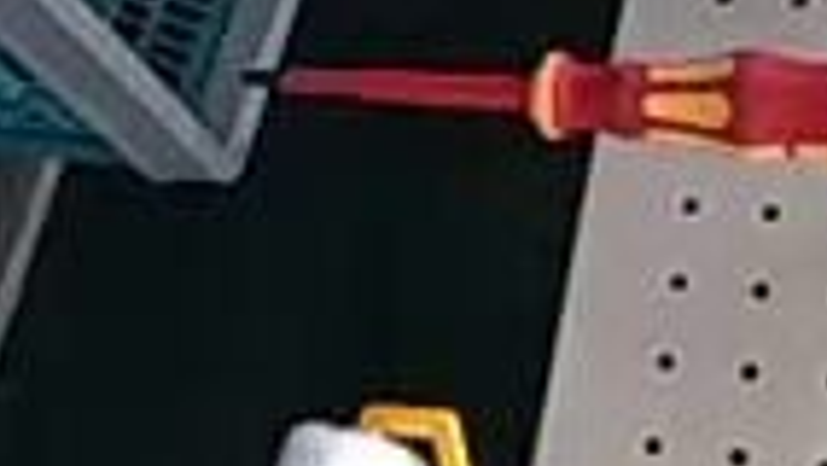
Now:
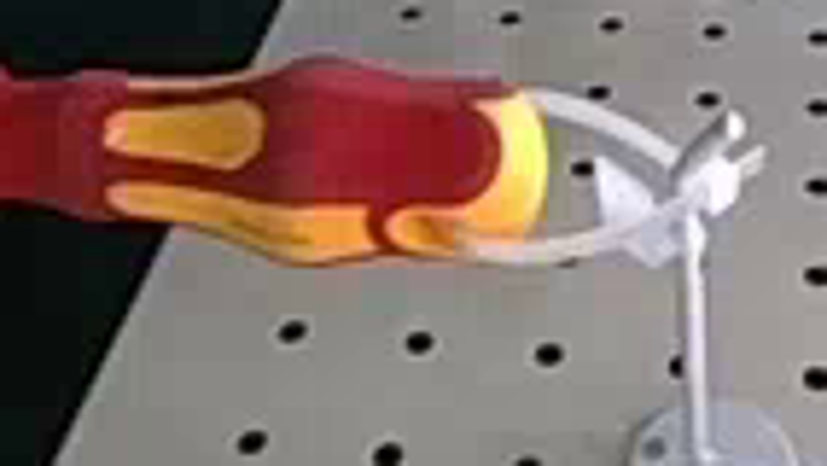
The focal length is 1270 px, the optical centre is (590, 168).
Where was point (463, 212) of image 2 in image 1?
out of view
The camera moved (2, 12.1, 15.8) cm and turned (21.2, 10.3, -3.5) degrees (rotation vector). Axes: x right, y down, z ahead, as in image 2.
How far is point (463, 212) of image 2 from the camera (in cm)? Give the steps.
Same point in image 1: out of view, so can't triangulate
Depth by eye ≈ 18.4 cm
